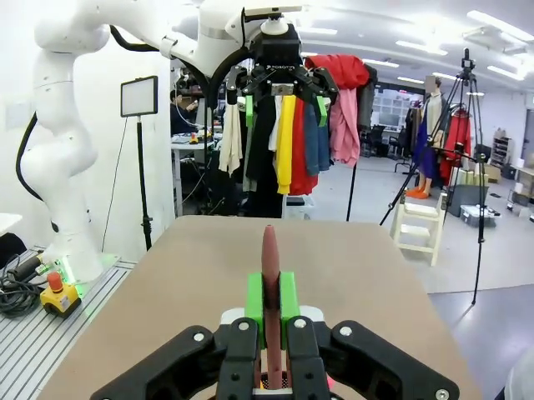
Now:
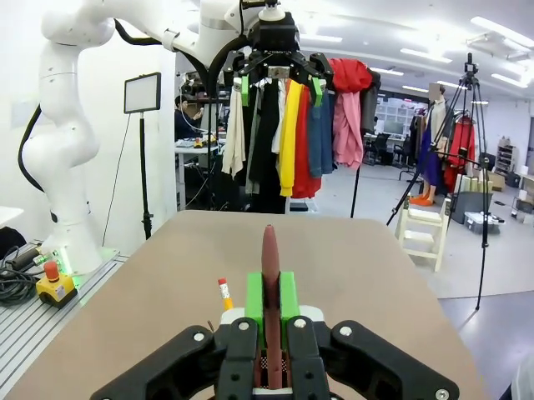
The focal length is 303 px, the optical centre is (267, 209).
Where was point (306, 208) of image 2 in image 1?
[303, 203]
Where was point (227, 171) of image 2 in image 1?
[224, 168]
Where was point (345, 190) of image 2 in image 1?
[341, 183]
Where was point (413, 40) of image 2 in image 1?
[409, 33]
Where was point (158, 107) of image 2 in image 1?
[155, 111]
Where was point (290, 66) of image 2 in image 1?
[294, 83]
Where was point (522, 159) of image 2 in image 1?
[518, 151]
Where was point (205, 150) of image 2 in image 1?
[201, 146]
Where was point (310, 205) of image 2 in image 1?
[307, 199]
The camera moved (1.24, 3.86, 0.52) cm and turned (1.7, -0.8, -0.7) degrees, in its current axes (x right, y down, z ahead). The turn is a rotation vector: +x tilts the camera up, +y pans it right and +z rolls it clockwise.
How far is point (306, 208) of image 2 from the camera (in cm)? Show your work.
In image 1: (303, 203)
Lens distortion: small
With the camera's turn undone = (303, 203) rotated by (-1.7, 0.8, 0.7) degrees = (307, 212)
Shift in y = 212 − 208 = 4 px, too small to triangulate
Depth ≈ 350.3 cm
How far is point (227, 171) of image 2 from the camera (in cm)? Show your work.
In image 1: (224, 168)
Lens distortion: small
With the camera's turn undone = (224, 168) rotated by (-1.7, 0.8, 0.7) degrees = (229, 177)
Shift in y = 177 − 171 = 6 px, too small to triangulate
Depth ≈ 189.2 cm
